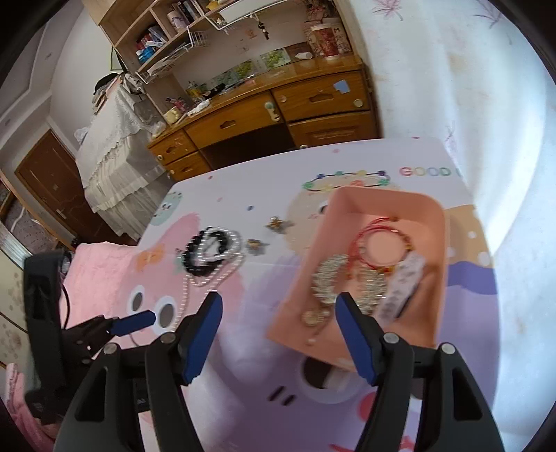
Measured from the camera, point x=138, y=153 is one hundred five centimetres away.
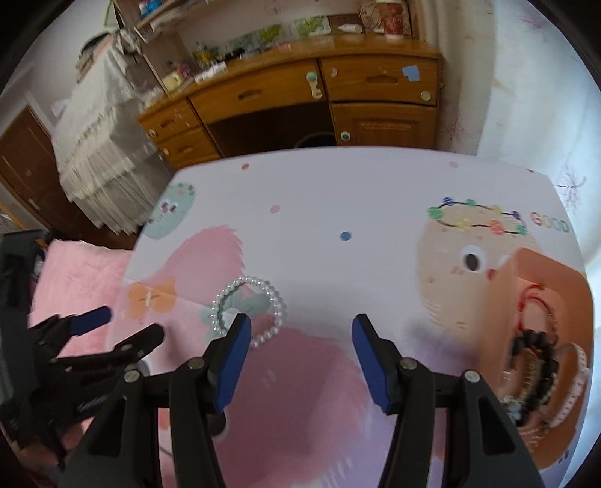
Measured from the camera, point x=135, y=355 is twelve centimetres away.
